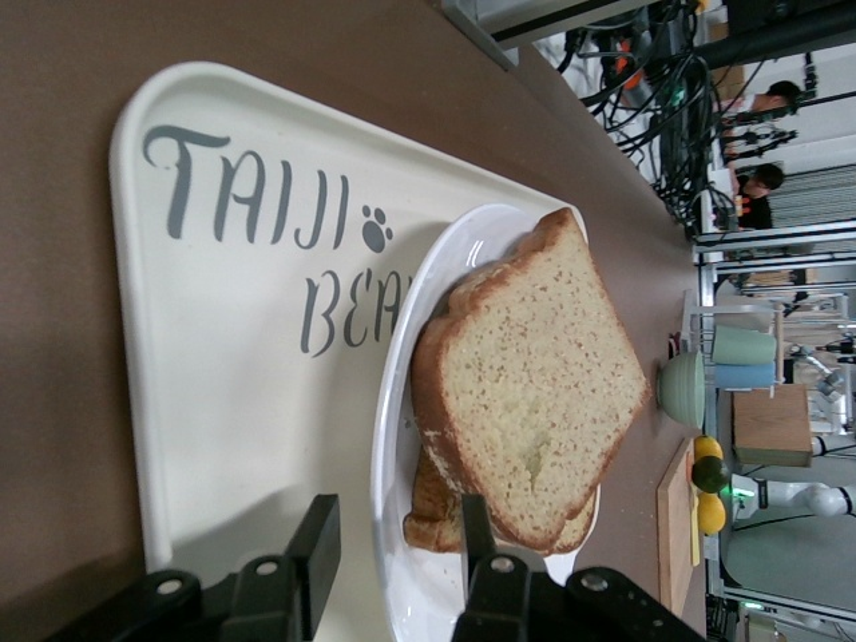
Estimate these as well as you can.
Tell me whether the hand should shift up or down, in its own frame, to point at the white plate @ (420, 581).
The gripper should go down.

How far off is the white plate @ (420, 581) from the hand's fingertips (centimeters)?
Looks like 7.5 cm.

